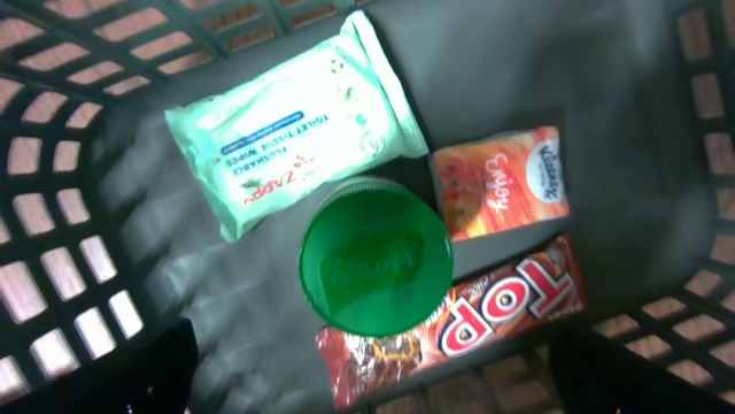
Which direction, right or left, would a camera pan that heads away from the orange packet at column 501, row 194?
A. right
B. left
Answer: B.
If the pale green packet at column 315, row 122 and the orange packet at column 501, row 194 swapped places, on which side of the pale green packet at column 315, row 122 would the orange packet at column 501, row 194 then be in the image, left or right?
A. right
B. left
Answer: B.
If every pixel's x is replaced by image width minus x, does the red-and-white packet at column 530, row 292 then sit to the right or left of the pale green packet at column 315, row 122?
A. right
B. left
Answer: B.
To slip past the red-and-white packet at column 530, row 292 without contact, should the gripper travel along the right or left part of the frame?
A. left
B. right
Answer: A.
